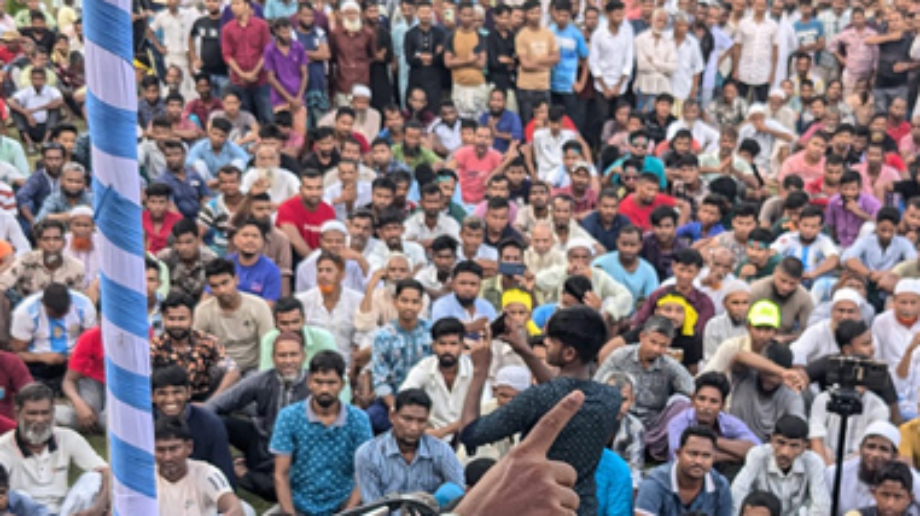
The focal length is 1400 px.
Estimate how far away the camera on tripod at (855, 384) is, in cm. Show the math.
Edges: (828, 384), (892, 384)
Actual size ≈ 17.3 cm
Apparent size = 892 − 828 = 64 px
Distance = focal length × actual size ÷ apparent size = 1400 × 17.3 ÷ 64 = 378.4 cm
